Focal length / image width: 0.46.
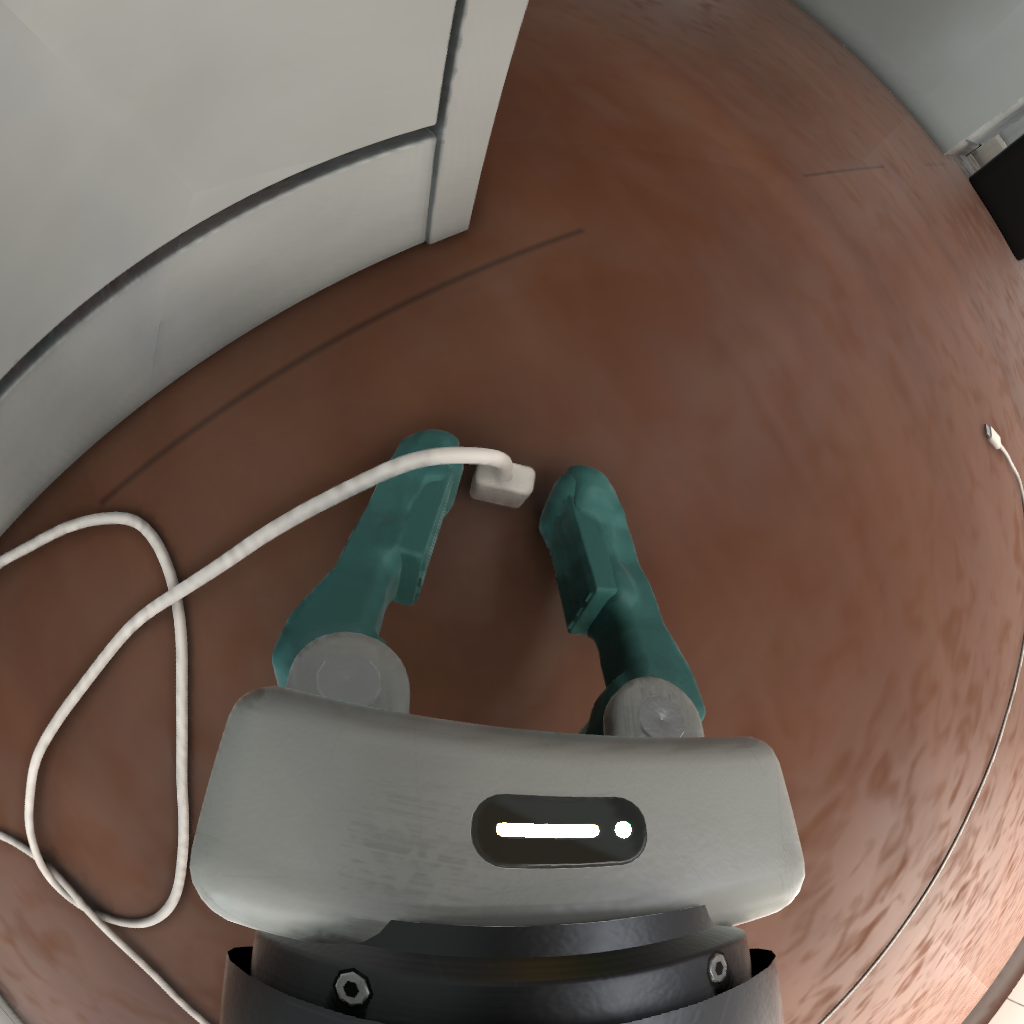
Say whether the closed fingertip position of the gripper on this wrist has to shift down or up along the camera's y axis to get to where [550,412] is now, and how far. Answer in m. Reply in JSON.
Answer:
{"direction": "up", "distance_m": 0.023}

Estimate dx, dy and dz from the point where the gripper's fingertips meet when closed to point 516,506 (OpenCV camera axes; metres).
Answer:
(0.003, 0.006, 0.007)

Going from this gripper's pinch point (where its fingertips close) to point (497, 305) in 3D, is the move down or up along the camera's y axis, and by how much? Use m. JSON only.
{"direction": "up", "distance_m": 0.059}

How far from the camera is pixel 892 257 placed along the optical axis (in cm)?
21.1

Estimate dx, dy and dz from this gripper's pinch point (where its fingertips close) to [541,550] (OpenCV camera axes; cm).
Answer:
(1.1, 1.8, 1.1)

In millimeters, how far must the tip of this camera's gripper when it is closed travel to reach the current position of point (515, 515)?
14

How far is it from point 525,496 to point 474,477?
0.045ft

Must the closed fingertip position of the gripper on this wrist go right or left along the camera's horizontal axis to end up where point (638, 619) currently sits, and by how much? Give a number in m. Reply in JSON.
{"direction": "right", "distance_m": 0.027}

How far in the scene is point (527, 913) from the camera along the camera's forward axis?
0.107ft

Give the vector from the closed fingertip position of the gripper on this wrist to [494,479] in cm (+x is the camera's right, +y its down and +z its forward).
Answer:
(-0.2, -0.1, -0.6)

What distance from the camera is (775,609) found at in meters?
0.150

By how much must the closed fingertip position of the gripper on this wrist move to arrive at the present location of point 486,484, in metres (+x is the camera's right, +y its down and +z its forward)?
(-0.004, 0.000, -0.007)

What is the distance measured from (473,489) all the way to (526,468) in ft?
0.050

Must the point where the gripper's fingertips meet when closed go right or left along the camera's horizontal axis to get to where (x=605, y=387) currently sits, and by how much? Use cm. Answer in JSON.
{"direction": "right", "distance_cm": 3.2}

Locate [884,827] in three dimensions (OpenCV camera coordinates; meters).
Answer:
(0.203, 0.172, 0.157)

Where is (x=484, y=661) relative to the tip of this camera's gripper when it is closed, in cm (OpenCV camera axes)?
(-0.5, 4.9, 0.4)

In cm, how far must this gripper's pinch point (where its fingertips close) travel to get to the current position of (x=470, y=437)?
2.0

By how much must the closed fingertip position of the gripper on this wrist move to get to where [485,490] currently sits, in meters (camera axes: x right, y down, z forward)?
(-0.005, 0.002, -0.003)

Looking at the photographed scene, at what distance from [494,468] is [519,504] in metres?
0.015

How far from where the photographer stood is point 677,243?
6.36 inches
